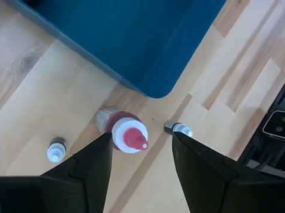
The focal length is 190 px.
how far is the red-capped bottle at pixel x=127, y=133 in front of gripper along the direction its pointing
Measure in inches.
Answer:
1.4 inches
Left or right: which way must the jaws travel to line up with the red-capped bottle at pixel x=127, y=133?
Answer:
Left
